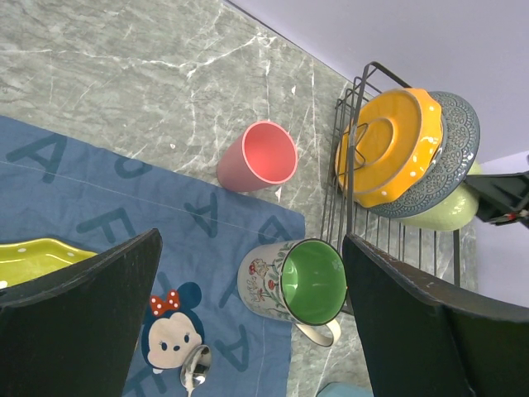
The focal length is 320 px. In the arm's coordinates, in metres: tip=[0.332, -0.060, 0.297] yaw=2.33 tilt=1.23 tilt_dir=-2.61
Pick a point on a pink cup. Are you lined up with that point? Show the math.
Pink cup: pixel (259, 160)
Where the gripper would land if lowered straight down: (130, 270)
Offset right in the image ≈ 0.142 m
Offset up in the image ≈ 0.154 m
Image right, in the arm's axes = (cos(yaw), sin(yaw)) = (cos(2.33), sin(2.33)) = (-0.688, 0.725)
Image up, in the arm's axes = (-sin(yaw), cos(yaw)) = (-0.725, -0.688)
Move = offset right × image right + offset up × image up = 0.142 × (-0.688, 0.725) + 0.154 × (-0.725, -0.688) = (-0.209, -0.003) m
New position = tip + move = (0.332, -0.060) + (-0.209, -0.003) = (0.123, -0.063) m
Length of the move = √((-0.209)² + (-0.003)²) = 0.209 m
Lined up (within 0.02 m)? 0.209 ≥ 0.02, so no
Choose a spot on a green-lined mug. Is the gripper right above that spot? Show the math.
Green-lined mug: pixel (291, 281)
Where the gripper would land if lowered straight down: (130, 270)
Offset right in the image ≈ 0.219 m
Offset up in the image ≈ -0.005 m
Image right, in the arm's axes = (cos(yaw), sin(yaw)) = (cos(2.33), sin(2.33)) = (-0.688, 0.725)
Image up, in the arm's axes = (-sin(yaw), cos(yaw)) = (-0.725, -0.688)
Move = offset right × image right + offset up × image up = 0.219 × (-0.688, 0.725) + (-0.005) × (-0.725, -0.688) = (-0.147, 0.162) m
New position = tip + move = (0.332, -0.060) + (-0.147, 0.162) = (0.185, 0.102) m
Length of the move = √((-0.147)² + 0.162²) = 0.219 m
Lined up (within 0.02 m)? 0.219 ≥ 0.02, so no
